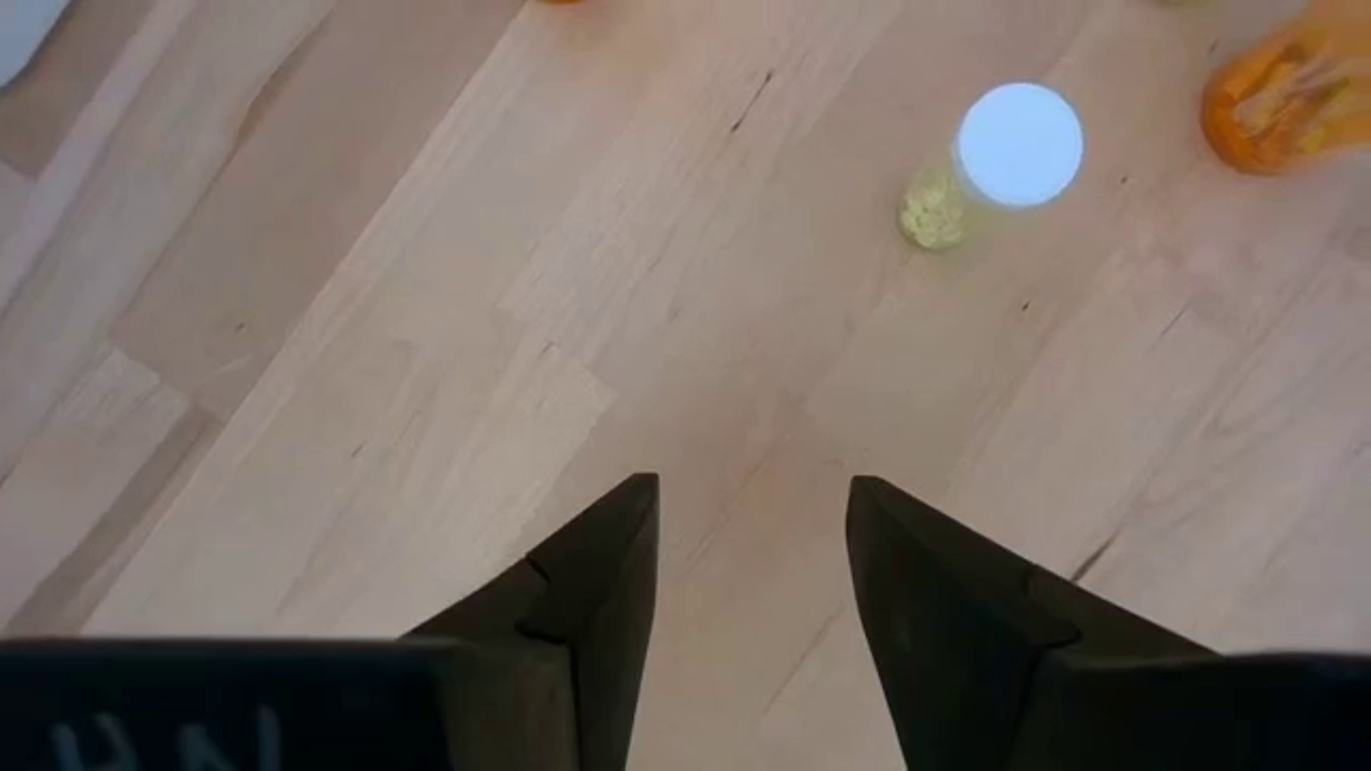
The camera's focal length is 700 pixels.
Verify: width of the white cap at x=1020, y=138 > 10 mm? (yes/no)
Yes
